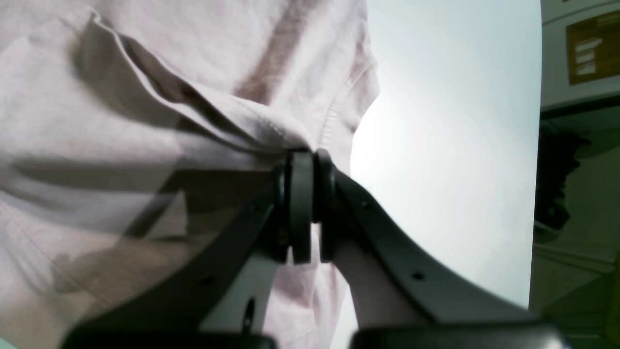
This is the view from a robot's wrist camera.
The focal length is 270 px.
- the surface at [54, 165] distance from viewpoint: 0.110 metres
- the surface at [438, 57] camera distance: 0.259 metres
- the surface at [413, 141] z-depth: 0.232 metres
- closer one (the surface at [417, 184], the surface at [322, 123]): The surface at [322, 123]
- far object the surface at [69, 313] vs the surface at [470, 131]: The surface at [470, 131]
